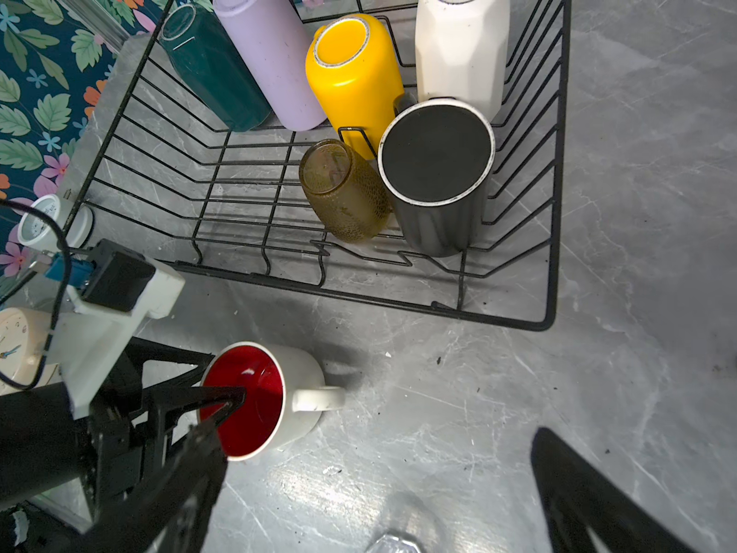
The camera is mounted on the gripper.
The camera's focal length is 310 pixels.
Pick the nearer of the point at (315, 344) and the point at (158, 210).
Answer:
the point at (315, 344)
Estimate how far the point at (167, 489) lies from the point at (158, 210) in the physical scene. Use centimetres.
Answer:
49.3 centimeters
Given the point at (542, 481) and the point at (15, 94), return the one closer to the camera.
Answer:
the point at (542, 481)
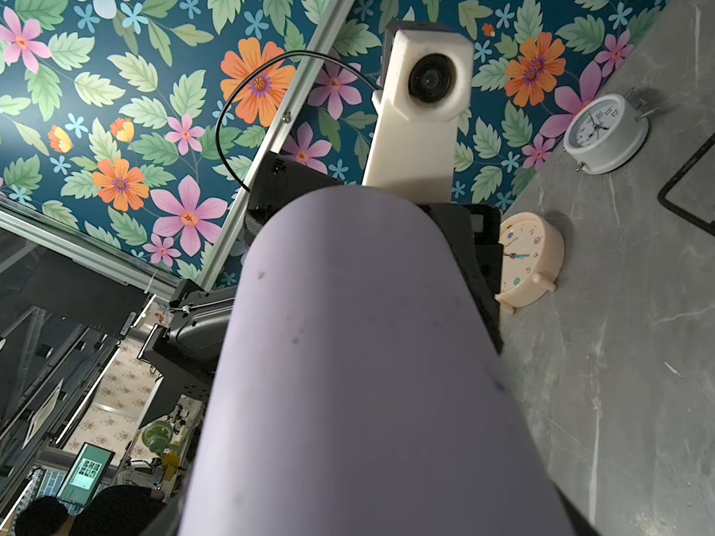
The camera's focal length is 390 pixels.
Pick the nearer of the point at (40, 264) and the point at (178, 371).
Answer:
the point at (178, 371)
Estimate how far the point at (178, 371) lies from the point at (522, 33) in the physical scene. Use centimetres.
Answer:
65.9 centimeters
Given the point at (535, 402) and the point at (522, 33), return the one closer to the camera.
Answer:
the point at (535, 402)
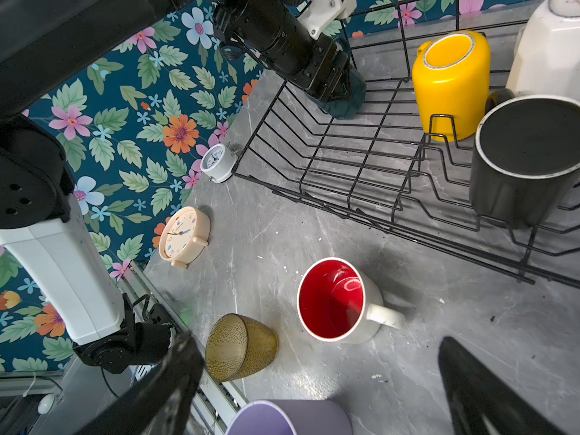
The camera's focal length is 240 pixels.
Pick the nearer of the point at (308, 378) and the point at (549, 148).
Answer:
the point at (549, 148)
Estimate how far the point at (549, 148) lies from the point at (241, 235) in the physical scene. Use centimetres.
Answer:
46.8 centimeters
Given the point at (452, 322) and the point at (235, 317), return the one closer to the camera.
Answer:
the point at (452, 322)
